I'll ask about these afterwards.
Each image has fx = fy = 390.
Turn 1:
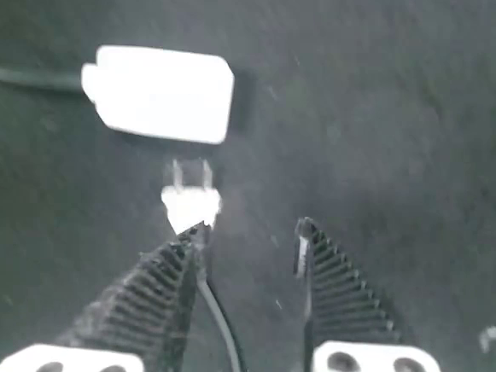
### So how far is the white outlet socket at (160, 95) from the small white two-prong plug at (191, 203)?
0.053 metres

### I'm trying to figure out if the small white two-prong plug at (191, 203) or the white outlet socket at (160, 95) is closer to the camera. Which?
The white outlet socket

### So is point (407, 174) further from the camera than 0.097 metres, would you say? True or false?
True

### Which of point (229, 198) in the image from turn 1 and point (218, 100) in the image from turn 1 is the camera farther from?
Point (229, 198) in the image from turn 1

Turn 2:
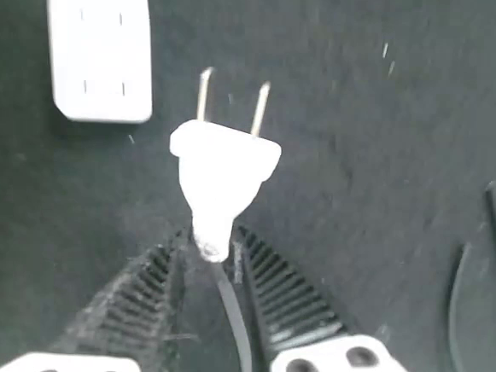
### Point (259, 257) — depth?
0.110 metres

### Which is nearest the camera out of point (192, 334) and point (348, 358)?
Point (348, 358)

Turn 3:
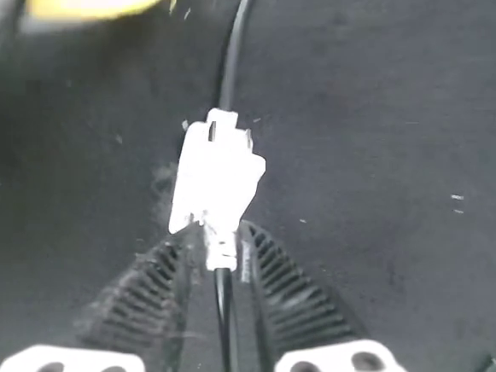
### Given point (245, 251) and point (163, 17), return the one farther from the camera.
Point (163, 17)

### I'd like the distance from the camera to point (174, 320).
0.094 metres

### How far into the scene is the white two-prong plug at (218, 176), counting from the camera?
0.145 metres

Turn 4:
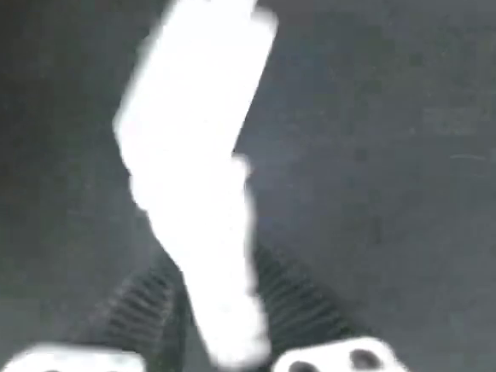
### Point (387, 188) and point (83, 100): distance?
0.102 metres

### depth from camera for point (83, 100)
0.114 metres

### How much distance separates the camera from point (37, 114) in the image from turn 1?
0.164 metres

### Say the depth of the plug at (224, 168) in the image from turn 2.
0.112 metres

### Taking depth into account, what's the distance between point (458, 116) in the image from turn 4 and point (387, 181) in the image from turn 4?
0.030 metres

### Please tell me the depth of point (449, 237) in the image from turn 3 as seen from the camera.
0.203 metres

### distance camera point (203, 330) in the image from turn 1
0.197 metres

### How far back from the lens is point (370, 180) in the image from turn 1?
0.176 metres

